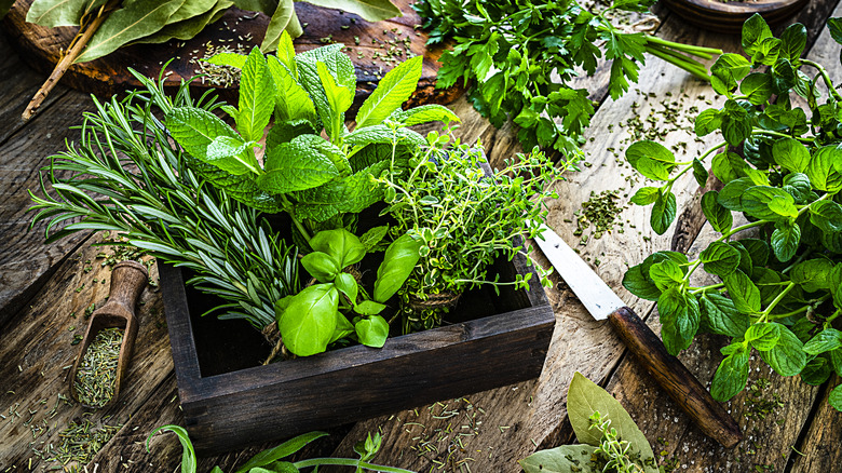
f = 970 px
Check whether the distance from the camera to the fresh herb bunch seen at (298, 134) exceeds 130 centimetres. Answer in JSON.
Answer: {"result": false}
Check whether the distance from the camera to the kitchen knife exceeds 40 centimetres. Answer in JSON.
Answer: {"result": true}
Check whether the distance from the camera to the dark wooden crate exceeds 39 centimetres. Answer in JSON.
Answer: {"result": true}
